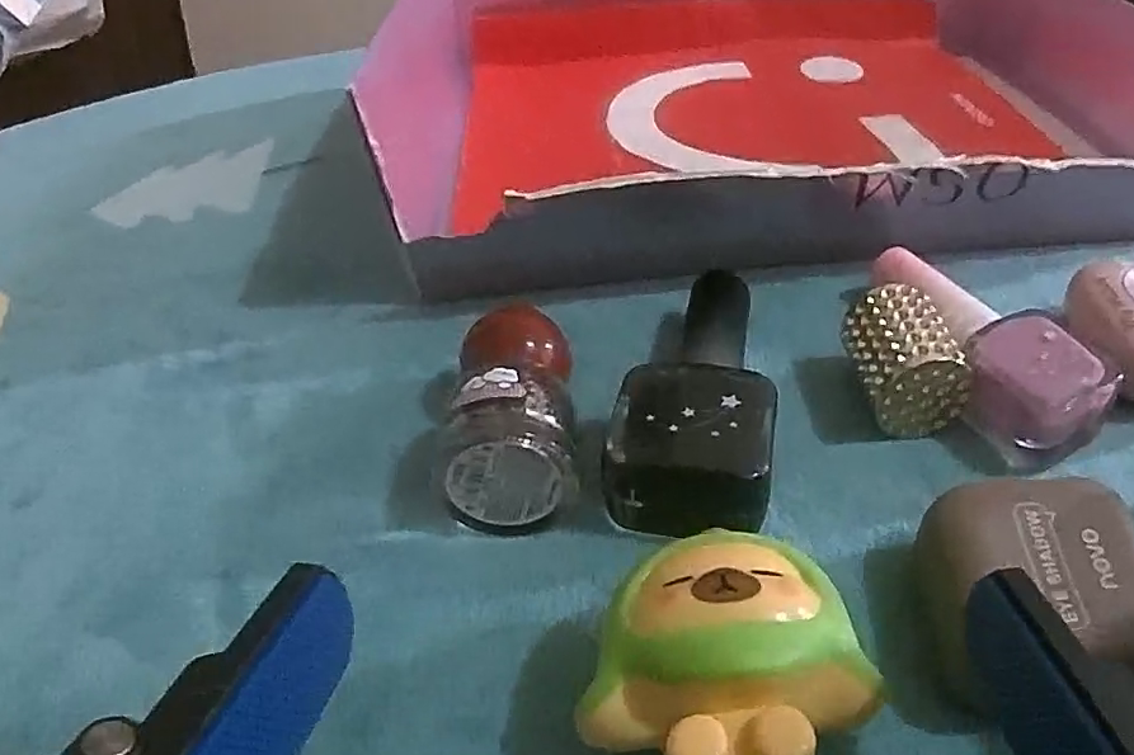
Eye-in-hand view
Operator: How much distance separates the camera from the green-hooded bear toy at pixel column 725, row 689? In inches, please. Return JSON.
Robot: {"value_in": 4.0}
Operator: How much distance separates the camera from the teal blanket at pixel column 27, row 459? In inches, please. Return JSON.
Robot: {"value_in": 6.8}
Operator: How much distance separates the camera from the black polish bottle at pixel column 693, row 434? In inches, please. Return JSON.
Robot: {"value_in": 6.2}
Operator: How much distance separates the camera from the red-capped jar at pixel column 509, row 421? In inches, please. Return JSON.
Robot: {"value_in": 5.9}
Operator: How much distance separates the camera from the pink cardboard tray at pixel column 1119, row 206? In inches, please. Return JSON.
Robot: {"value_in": 9.2}
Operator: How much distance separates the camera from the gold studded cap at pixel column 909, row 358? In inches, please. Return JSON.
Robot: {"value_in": 6.7}
